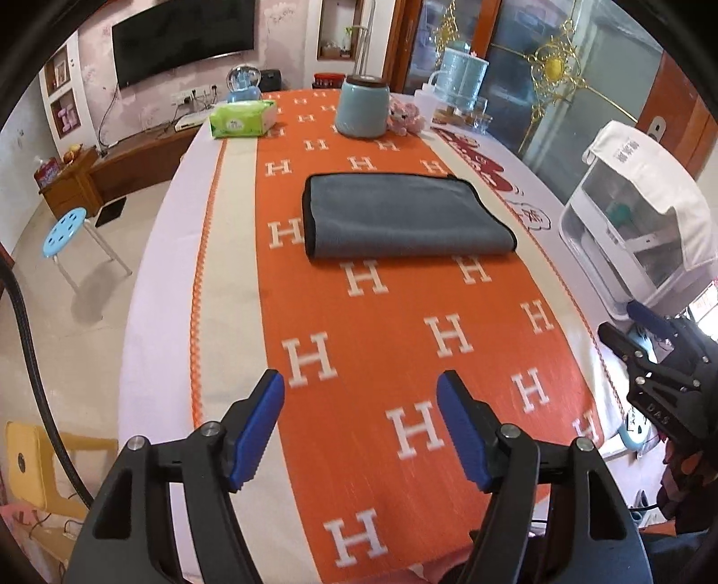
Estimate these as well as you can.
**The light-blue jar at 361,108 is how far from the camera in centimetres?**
46.4

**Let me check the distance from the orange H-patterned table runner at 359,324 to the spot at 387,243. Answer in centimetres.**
10.5

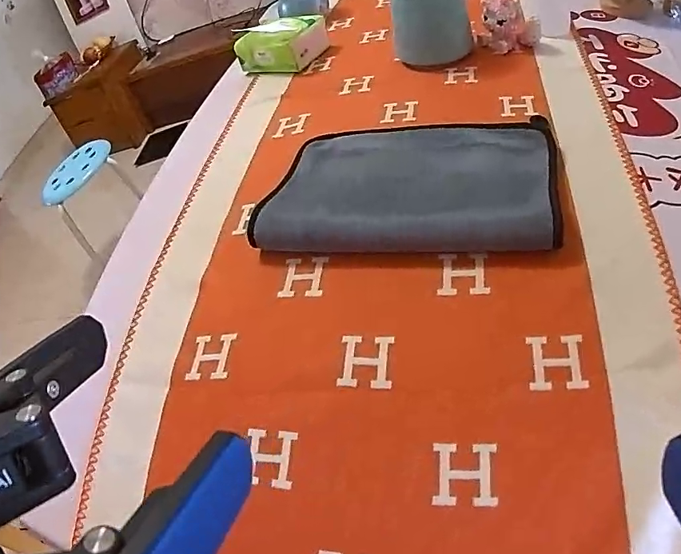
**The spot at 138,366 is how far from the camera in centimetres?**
46.4

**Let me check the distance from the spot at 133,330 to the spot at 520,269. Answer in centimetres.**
39.8

